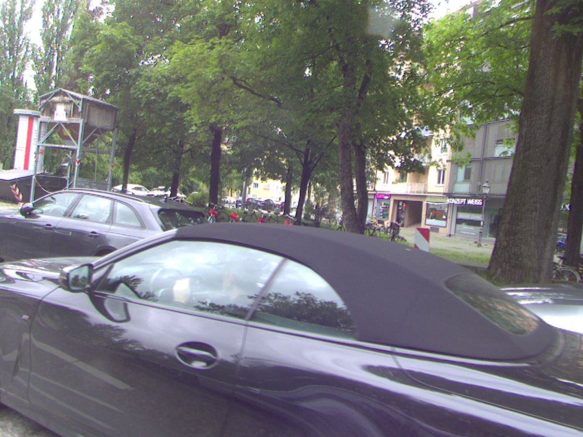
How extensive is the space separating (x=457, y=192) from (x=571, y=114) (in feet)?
110

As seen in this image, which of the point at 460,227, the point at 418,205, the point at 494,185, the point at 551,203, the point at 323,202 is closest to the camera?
the point at 551,203

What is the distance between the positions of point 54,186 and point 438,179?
3537cm

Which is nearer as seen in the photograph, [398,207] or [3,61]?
[398,207]

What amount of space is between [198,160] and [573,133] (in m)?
23.9

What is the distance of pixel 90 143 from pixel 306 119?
1086cm

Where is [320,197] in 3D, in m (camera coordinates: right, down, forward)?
(1.77, -1.28, 31.43)

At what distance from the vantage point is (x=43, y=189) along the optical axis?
19.5 meters

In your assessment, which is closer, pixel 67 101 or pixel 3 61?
pixel 67 101

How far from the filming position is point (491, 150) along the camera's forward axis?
126ft

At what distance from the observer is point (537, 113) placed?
31.3 ft

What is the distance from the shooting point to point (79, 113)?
17.4m

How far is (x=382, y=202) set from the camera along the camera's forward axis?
2228 inches

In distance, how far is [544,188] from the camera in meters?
9.27

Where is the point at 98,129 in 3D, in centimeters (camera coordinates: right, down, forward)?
(-734, -326, 1839)

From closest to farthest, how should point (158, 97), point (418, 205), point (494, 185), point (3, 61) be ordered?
point (158, 97)
point (494, 185)
point (418, 205)
point (3, 61)

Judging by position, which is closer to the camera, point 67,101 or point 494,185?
point 67,101

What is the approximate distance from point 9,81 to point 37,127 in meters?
43.3

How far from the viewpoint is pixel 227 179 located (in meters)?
38.6

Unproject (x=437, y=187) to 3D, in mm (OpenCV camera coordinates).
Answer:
(13204, -2761, 46187)

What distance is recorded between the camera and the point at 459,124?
22.3 meters

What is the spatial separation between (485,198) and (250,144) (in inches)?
747

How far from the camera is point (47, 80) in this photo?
208 feet
